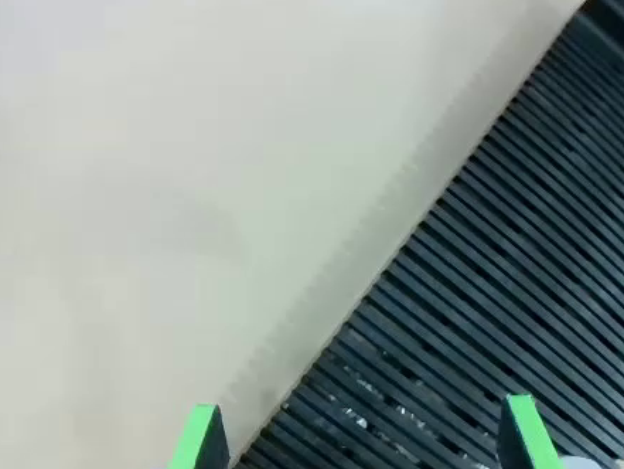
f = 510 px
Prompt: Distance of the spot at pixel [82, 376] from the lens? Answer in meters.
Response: Seen from the camera, the spot at pixel [82, 376] lies at a depth of 0.238 m.

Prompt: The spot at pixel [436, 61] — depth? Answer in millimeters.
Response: From the viewpoint of this photo, the spot at pixel [436, 61] is 291 mm away.

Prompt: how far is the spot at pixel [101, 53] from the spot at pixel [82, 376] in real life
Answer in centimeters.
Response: From the spot at pixel [82, 376] to the spot at pixel [101, 53] it is 18.5 cm.

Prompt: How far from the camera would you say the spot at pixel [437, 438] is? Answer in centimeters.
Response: The spot at pixel [437, 438] appears at a camera distance of 22.4 cm.

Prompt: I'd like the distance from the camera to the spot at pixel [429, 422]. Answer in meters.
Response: The spot at pixel [429, 422] sits 0.226 m from the camera.

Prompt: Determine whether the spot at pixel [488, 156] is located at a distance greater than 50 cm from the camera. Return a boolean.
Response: False

